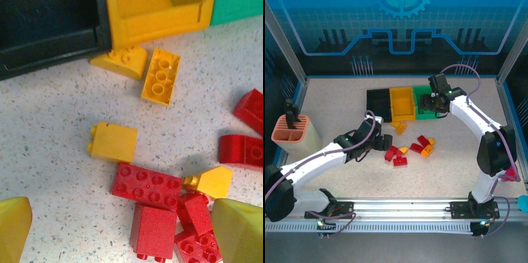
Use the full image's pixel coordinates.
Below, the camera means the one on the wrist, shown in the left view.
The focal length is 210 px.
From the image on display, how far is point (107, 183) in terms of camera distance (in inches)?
8.49

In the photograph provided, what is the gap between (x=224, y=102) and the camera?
0.266 metres

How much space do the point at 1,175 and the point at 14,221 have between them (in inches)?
5.72

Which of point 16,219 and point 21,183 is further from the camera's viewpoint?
point 21,183

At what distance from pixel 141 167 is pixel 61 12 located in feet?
0.671

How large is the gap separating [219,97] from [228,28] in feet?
0.351

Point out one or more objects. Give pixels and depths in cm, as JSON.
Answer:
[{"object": "red plastic bricks", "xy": [146, 187], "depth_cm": 20.3}]

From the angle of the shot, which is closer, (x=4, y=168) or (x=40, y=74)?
(x=4, y=168)

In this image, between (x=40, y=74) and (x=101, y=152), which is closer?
(x=101, y=152)

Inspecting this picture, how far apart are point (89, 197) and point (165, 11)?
208 millimetres

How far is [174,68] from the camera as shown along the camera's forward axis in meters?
0.242

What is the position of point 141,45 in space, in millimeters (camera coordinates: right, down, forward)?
(12, -107, 265)

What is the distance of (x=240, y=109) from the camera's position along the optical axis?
24.8 cm

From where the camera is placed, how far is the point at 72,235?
197 millimetres

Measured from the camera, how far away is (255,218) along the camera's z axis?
0.073 meters

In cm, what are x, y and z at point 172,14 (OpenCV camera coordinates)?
(4.4, -12.5, 23.0)

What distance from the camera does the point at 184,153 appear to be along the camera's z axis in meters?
0.240

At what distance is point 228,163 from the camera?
0.758 ft
